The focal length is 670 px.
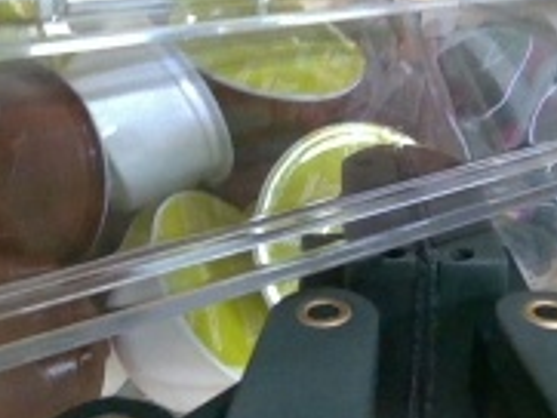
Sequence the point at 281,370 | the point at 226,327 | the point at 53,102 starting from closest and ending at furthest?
the point at 281,370
the point at 226,327
the point at 53,102

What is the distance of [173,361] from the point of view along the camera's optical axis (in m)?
0.13

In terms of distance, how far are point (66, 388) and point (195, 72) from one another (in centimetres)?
7.7

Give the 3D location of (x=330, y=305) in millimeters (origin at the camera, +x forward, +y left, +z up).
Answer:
(81, -7, -12)

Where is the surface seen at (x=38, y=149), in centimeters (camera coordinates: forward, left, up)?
(15.1, 5.1, 1.3)

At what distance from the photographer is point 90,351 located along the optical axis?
125 mm

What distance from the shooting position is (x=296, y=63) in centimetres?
17.0

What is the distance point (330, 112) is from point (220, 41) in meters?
0.03

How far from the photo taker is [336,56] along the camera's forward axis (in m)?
0.17

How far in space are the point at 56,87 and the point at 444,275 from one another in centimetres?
10.9

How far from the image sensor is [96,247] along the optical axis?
16.2 cm

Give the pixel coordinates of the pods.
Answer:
[318,176]

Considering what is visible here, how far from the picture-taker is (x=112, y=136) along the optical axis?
6.30 inches

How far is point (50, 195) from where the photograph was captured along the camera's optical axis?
0.497ft

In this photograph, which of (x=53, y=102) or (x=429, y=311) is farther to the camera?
(x=53, y=102)

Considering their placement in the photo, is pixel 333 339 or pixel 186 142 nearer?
pixel 333 339

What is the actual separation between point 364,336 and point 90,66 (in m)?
0.11

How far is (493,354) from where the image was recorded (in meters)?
0.08
